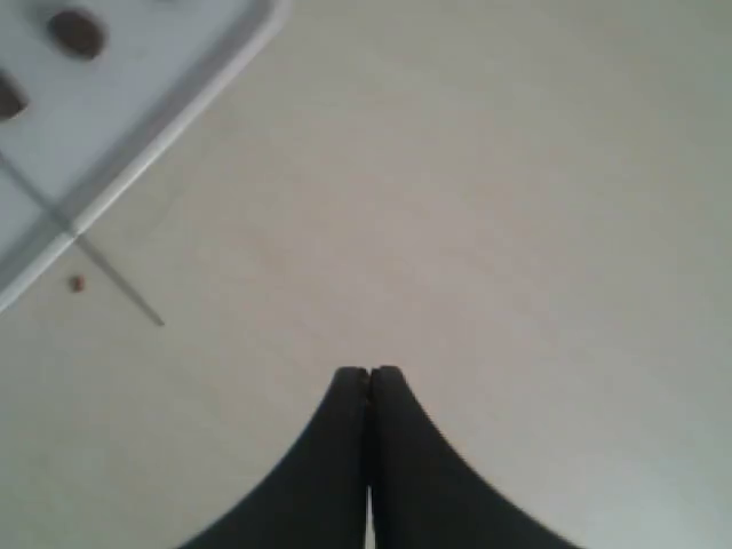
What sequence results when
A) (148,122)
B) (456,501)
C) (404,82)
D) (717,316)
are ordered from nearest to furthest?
(456,501), (148,122), (404,82), (717,316)

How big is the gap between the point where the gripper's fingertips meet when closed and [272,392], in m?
0.181

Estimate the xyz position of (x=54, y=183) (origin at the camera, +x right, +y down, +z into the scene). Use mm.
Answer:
(-149, -33, 275)

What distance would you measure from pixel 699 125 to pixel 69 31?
35.4 centimetres

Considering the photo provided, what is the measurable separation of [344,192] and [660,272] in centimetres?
19.3

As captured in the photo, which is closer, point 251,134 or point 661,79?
point 251,134

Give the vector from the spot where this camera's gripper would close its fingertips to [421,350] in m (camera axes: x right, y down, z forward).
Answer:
(0.030, 0.020, 0.185)

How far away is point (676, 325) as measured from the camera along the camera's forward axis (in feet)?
1.100

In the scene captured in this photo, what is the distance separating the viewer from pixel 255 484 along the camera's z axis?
0.944 feet

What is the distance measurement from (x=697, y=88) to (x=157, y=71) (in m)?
0.317

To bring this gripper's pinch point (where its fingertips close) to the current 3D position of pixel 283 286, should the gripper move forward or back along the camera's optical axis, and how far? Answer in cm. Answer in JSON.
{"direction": "forward", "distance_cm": 17.3}

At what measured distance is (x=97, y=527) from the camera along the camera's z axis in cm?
27.4

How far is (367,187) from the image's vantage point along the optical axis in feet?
1.001

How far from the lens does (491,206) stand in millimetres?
318

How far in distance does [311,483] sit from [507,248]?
0.260 meters

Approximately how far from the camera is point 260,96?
298mm

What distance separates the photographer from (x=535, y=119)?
32.8 centimetres

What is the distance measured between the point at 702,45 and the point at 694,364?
0.198m

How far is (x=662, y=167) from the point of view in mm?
342

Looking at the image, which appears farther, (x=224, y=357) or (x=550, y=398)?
(x=550, y=398)

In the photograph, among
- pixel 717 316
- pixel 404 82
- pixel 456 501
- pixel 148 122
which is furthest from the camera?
pixel 717 316

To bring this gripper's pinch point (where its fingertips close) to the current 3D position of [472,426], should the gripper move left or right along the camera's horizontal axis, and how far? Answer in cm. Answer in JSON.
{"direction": "right", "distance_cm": 5.8}

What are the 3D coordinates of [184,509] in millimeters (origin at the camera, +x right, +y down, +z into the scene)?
(-88, 127, 281)

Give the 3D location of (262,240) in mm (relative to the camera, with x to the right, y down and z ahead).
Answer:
(-53, -6, 293)

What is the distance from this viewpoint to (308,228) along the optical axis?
0.298 metres
